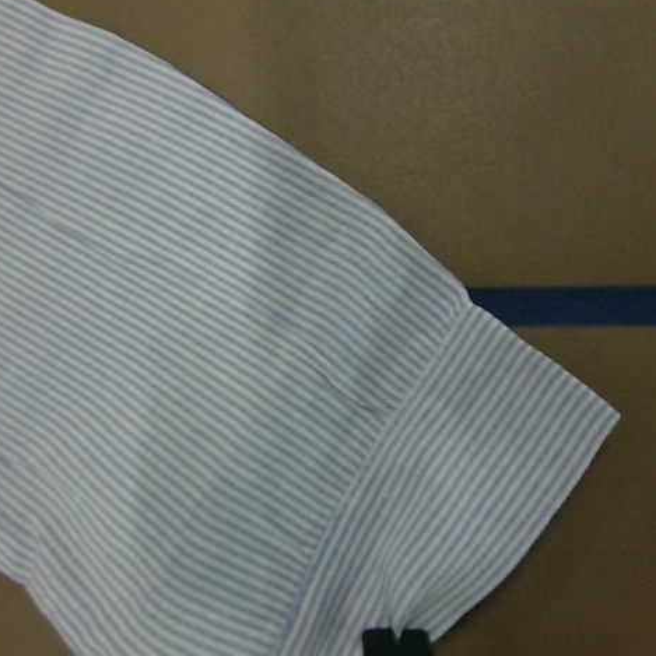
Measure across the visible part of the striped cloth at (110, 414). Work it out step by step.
Real size ~ 13.8 cm
Opposite edges: (3, 572), (291, 149)
Apparent size = sqrt((291 - 3)**2 + (572 - 149)**2) = 512 px
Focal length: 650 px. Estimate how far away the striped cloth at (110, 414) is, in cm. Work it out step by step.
Depth = focal length * real size / apparent size = 650 * 13.8 / 512 = 17.5 cm
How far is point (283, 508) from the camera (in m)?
0.166
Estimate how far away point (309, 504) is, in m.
0.166
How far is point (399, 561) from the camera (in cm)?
15.7
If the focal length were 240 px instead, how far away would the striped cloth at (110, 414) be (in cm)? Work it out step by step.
Depth = focal length * real size / apparent size = 240 * 13.8 / 512 = 6.5 cm
